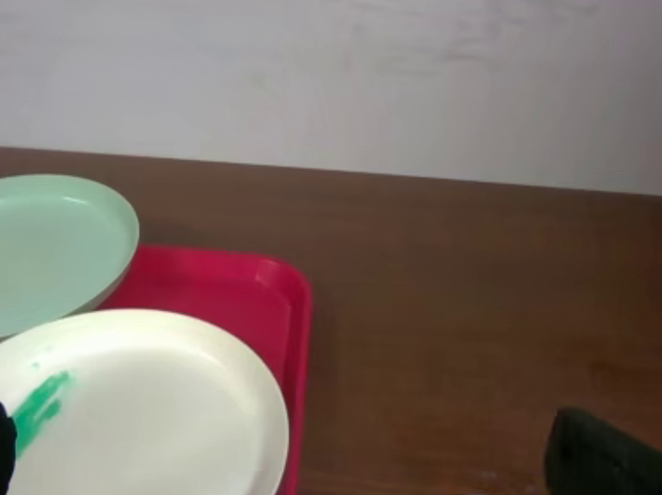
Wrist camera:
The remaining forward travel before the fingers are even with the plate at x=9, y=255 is 304 millimeters.
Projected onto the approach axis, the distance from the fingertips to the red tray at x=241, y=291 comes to 287 millimeters.
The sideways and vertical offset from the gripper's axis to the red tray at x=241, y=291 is 28 millimeters to the left and 144 millimeters down.
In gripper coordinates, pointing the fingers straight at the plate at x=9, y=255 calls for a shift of 206 millimeters to the left and 124 millimeters down.
